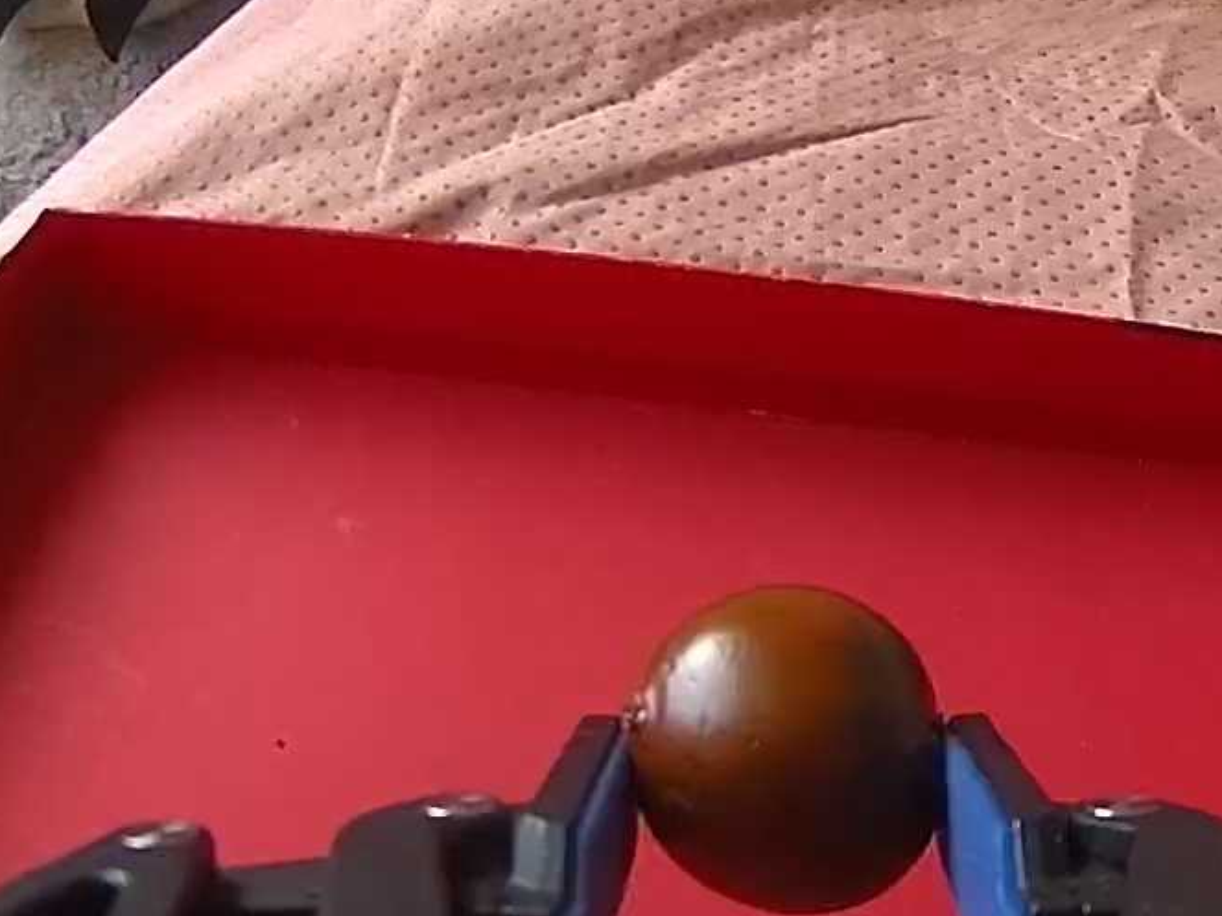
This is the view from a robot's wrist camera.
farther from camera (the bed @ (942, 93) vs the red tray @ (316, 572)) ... the bed
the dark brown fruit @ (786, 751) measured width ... 32 millimeters
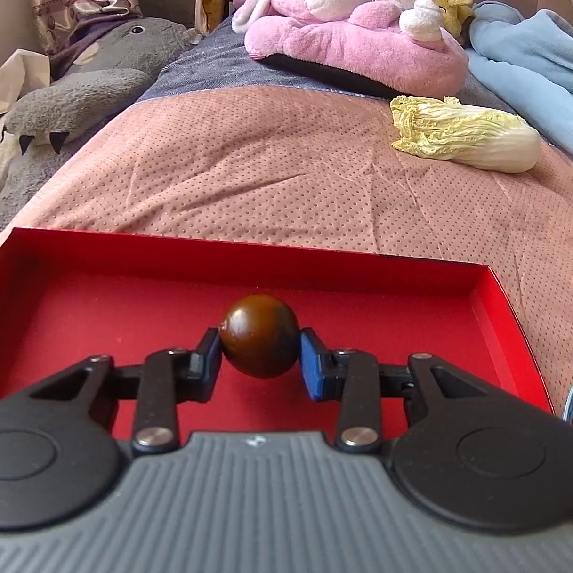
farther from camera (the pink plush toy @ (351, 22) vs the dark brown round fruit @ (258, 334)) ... the pink plush toy
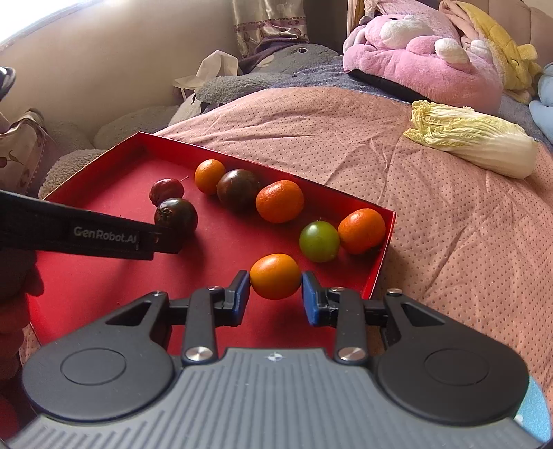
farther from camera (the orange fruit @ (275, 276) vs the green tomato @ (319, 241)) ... the green tomato
